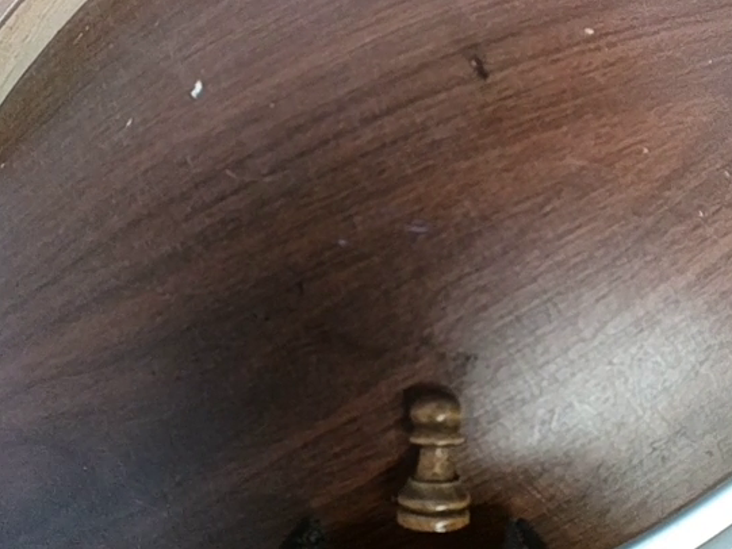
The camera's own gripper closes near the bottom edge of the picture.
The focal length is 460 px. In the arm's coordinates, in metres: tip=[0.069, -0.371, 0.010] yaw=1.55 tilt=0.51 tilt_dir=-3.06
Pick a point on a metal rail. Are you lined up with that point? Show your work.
Metal rail: pixel (723, 536)
Where the gripper would land: (415, 537)
Offset right in the picture ≈ 0.080 m
Offset up in the picture ≈ -0.006 m
Picture right, in the arm's axes = (cos(yaw), sin(yaw)) = (cos(1.55), sin(1.55)) = (0.021, 1.000)
Picture up, in the arm's axes = (-sin(yaw), cos(yaw)) = (-1.000, 0.021)
Move = offset right · picture right + offset up · picture up = 0.080 · (0.021, 1.000) + (-0.006) · (-1.000, 0.021) = (0.008, 0.080) m
Target = tip + move = (0.069, -0.371) + (0.008, 0.080) = (0.077, -0.291) m
Length of the move = √(0.008² + 0.080²) = 0.080 m
Lined up (within 0.02 m)? 0.080 ≥ 0.02, so no
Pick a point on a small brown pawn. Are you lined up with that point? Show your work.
Small brown pawn: pixel (436, 468)
Where the gripper would land: (415, 537)
Offset right in the picture ≈ 0.005 m
Offset up in the picture ≈ 0.018 m
Picture right, in the arm's axes = (cos(yaw), sin(yaw)) = (cos(1.55), sin(1.55)) = (0.021, 1.000)
Picture up, in the arm's axes = (-sin(yaw), cos(yaw)) = (-1.000, 0.021)
Move = offset right · picture right + offset up · picture up = 0.005 · (0.021, 1.000) + 0.018 · (-1.000, 0.021) = (-0.018, 0.005) m
Target = tip + move = (0.069, -0.371) + (-0.018, 0.005) = (0.051, -0.366) m
Length of the move = √((-0.018)² + 0.005²) = 0.019 m
Lined up (within 0.02 m)? 0.019 < 0.02, so yes
